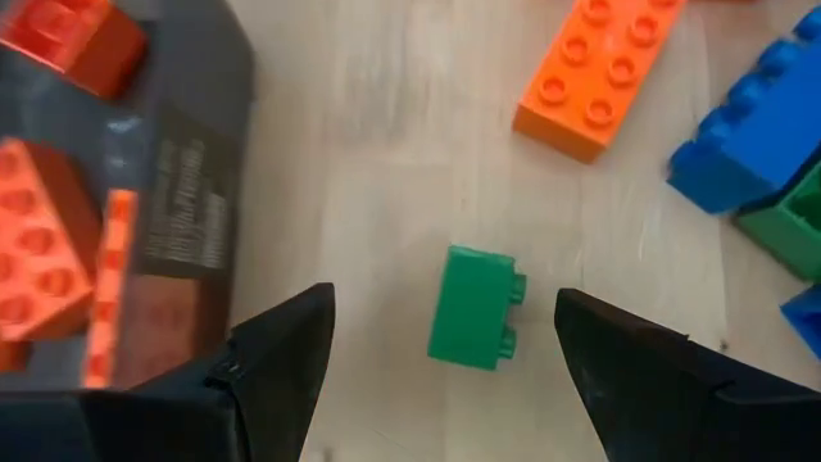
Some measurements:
0.008 m of clearance, enough for the small green studded plastic brick? Answer yes or no. -> no
i need the depth for the pale wooden tabletop
Tell me briefly. -> The distance between the lens and the pale wooden tabletop is 0.158 m.
From where this photo was taken, how far away is the small green studded plastic brick? Tell me briefly. -> The small green studded plastic brick sits 0.116 m from the camera.
